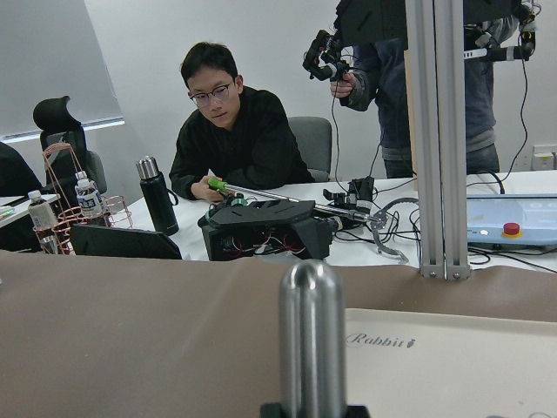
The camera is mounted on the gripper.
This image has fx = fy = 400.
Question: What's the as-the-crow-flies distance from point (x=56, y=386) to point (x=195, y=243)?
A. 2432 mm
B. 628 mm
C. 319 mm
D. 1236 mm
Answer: B. 628 mm

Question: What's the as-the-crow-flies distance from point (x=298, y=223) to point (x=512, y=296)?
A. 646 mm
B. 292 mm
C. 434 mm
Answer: C. 434 mm

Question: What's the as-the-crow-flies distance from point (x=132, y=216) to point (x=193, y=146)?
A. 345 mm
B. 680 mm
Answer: A. 345 mm

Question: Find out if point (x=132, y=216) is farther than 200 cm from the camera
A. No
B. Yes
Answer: A. No

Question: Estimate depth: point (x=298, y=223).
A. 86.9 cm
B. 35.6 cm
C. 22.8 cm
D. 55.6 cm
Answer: A. 86.9 cm

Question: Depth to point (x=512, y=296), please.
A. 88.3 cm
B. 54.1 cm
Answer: B. 54.1 cm

